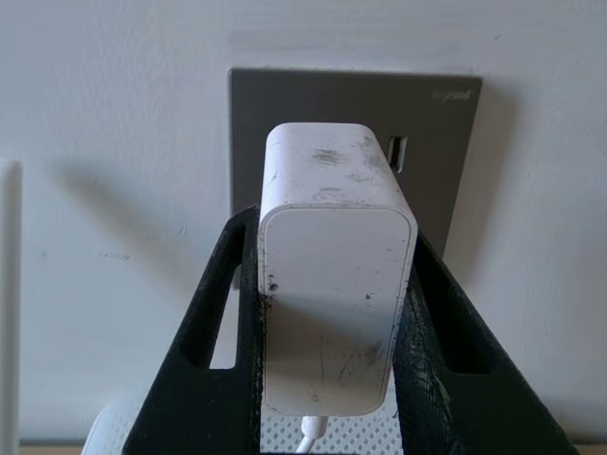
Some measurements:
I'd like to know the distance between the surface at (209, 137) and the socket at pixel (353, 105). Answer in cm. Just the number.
5.4
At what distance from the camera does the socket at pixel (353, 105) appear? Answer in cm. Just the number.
17.3
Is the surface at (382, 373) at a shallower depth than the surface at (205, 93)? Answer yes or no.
yes
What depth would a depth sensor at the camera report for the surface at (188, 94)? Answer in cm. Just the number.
17.7
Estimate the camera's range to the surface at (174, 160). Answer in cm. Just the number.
18.6
